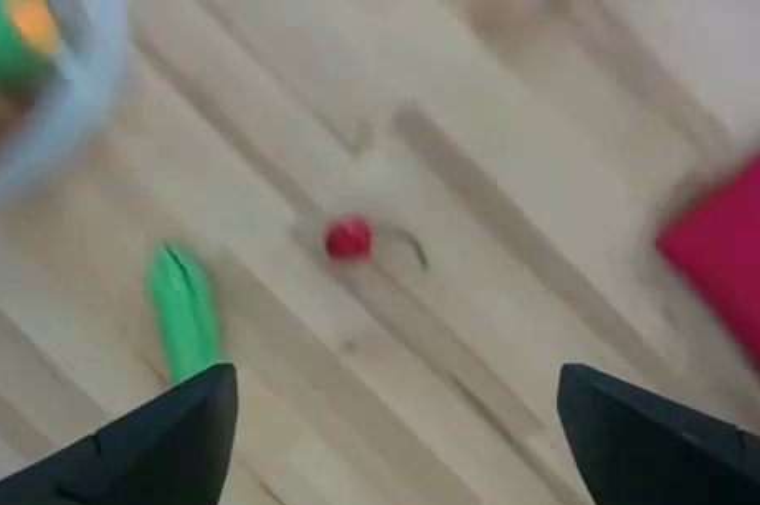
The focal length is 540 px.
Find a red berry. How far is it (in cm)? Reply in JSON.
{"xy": [349, 236], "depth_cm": 29.0}
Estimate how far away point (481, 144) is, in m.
0.30
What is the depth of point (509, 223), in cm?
30.8
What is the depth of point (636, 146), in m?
0.29
